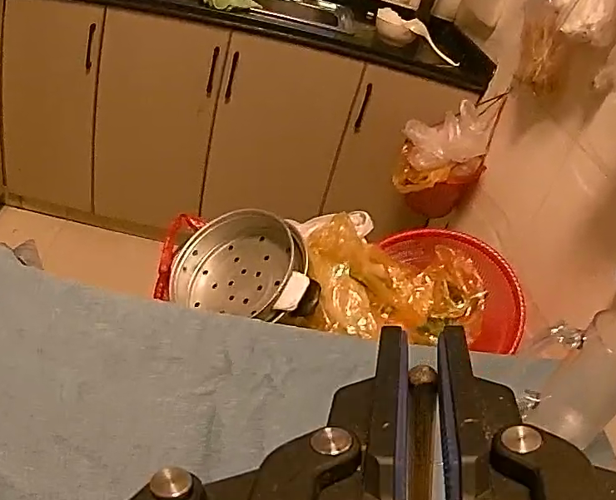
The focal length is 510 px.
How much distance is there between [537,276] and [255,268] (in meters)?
0.525

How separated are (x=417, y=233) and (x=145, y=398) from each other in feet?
2.163

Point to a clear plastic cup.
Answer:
(598, 378)

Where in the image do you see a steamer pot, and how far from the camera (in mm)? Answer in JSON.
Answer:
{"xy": [240, 264], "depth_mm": 886}

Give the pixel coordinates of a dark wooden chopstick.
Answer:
(420, 470)

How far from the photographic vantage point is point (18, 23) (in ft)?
3.939

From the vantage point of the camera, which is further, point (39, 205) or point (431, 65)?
point (39, 205)

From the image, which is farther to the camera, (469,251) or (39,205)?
(39,205)

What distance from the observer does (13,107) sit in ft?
4.483

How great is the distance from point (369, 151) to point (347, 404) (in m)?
1.380

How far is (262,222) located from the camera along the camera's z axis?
87.6cm

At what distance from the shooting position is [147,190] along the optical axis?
1.544m

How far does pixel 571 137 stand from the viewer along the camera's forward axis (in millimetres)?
846

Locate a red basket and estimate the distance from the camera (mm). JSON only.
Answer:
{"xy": [502, 304], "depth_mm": 866}

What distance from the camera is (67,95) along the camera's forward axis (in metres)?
1.345

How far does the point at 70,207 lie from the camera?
5.232 ft

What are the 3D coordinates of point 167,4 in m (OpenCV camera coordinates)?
(-0.392, -0.620, 1.192)

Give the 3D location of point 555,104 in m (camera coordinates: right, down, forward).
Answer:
(0.498, -0.297, 0.922)

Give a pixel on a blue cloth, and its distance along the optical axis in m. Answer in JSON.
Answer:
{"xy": [81, 430], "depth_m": 0.373}

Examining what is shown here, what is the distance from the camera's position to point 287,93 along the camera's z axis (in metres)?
1.332

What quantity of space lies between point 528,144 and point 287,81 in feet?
2.130

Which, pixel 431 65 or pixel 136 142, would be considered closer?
pixel 431 65
